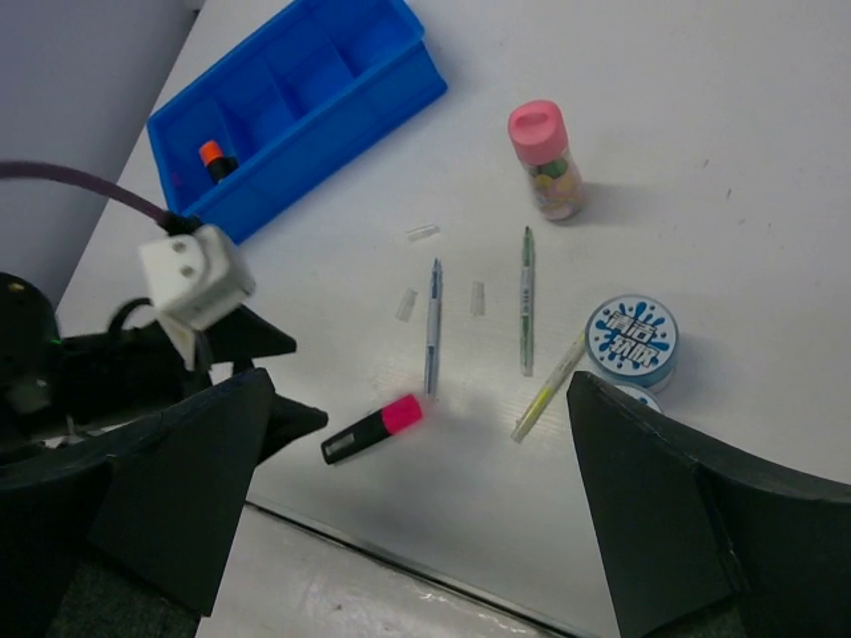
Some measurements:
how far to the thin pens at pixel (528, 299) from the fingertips 339 millimetres.
